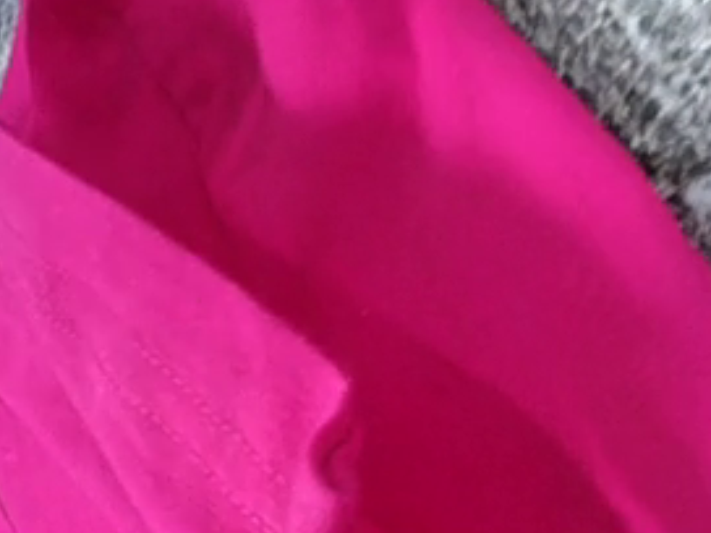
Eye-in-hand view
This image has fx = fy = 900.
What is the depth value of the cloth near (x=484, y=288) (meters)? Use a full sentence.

The depth of the cloth near (x=484, y=288) is 0.134 metres.

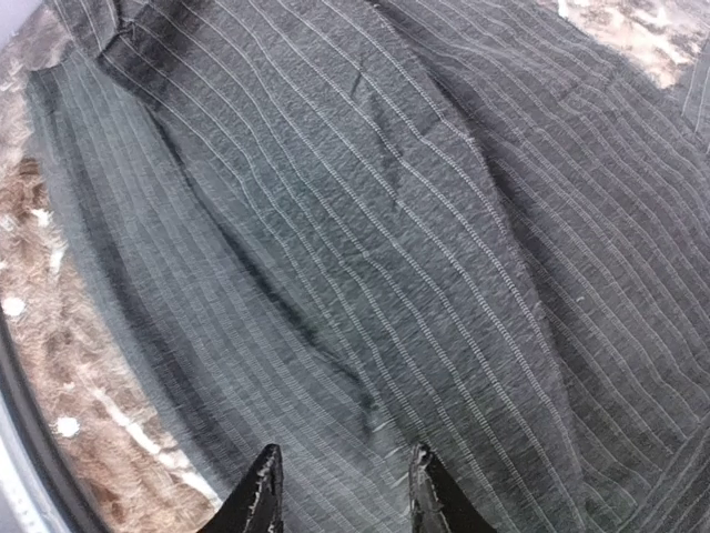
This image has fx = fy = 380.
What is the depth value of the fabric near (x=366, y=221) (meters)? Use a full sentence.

The depth of the fabric near (x=366, y=221) is 0.169 metres.

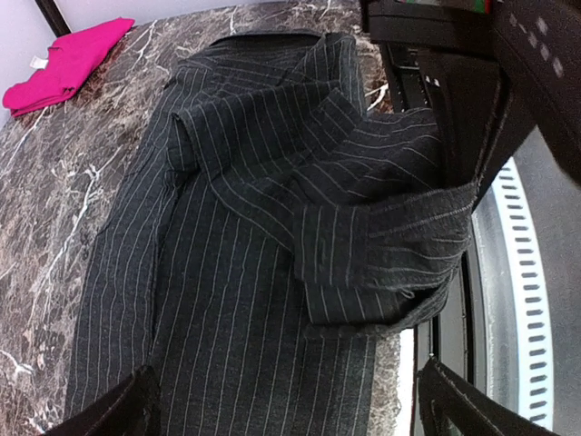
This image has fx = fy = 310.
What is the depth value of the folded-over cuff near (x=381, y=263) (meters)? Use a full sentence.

The depth of the folded-over cuff near (x=381, y=263) is 0.148 metres.

